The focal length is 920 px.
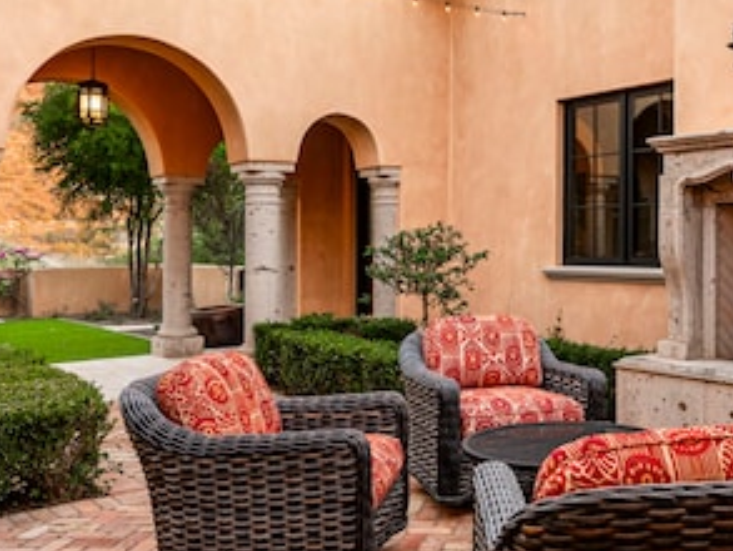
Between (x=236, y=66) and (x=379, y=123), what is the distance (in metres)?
1.64

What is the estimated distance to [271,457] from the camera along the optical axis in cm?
362

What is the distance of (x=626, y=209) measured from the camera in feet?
26.6

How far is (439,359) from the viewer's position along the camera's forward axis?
5658mm

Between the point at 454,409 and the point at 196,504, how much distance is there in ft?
5.44

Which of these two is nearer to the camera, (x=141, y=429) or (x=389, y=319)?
(x=141, y=429)

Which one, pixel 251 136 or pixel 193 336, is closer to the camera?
pixel 251 136

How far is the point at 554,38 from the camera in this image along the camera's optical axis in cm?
871

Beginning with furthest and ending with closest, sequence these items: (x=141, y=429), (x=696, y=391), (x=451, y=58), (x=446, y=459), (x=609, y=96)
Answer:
1. (x=451, y=58)
2. (x=609, y=96)
3. (x=696, y=391)
4. (x=446, y=459)
5. (x=141, y=429)

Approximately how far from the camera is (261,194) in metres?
9.44

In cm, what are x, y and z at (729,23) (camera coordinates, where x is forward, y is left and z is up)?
(605, -252, 175)

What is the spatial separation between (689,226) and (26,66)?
18.5 feet

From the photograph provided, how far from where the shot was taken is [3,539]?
4793 millimetres

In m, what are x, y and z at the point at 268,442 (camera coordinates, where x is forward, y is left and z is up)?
(3.62, 0.36, -0.63)

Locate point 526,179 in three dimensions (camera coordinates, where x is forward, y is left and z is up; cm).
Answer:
(913, -163, 98)

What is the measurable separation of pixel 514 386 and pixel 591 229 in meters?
3.44

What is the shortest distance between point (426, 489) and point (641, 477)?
10.6 feet

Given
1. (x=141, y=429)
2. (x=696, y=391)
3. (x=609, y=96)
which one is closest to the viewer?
(x=141, y=429)

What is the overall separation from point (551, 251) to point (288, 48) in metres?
3.33

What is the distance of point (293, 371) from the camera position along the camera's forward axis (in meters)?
8.42

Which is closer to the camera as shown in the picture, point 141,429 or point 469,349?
point 141,429

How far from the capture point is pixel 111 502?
541cm

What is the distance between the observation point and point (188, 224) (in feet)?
38.6
